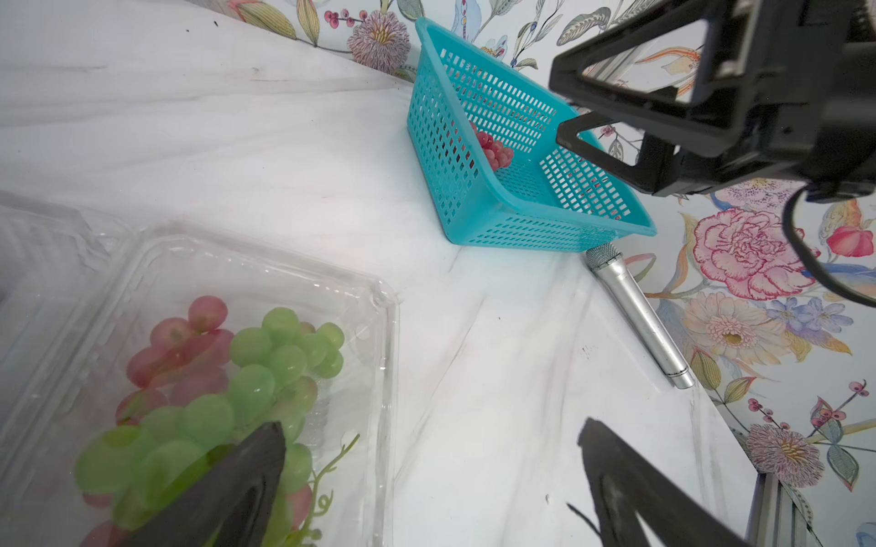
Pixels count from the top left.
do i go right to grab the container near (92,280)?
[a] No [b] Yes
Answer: [a]
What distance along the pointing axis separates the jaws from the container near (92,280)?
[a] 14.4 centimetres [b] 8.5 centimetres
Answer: [b]
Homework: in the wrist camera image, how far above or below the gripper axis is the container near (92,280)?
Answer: Up 0.6 centimetres.
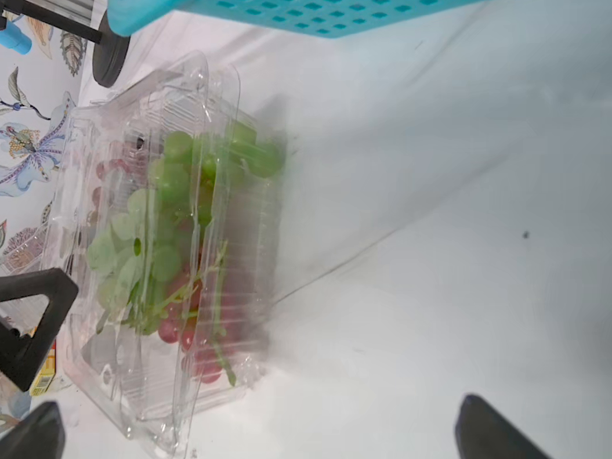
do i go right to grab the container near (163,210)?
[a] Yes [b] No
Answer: [b]
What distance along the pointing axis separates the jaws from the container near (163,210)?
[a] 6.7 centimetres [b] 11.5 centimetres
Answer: [b]
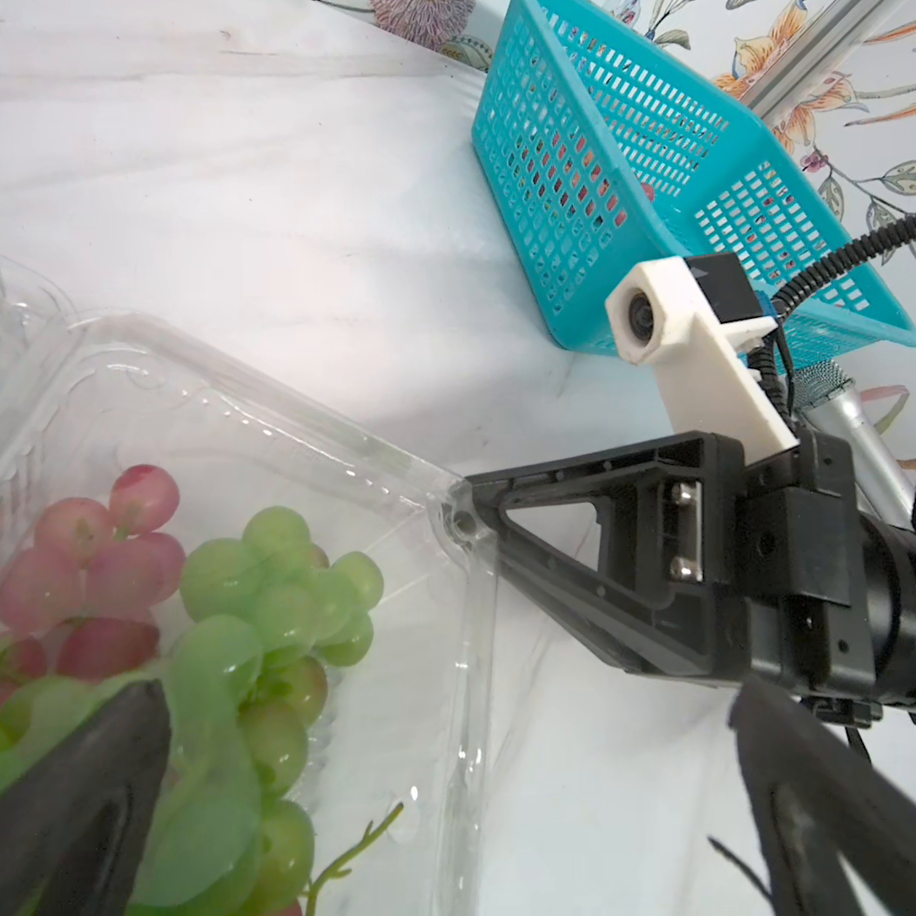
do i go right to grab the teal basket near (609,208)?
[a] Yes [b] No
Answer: [a]
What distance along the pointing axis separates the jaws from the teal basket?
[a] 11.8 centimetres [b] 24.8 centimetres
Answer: [b]
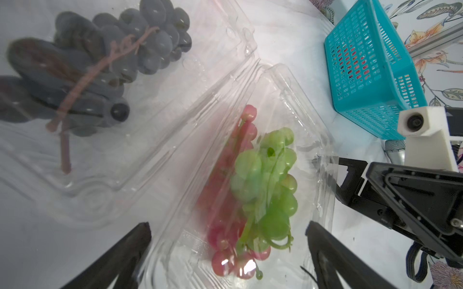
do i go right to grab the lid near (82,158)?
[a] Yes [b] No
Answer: [b]
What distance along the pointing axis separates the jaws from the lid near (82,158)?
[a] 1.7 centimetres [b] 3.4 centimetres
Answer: [b]
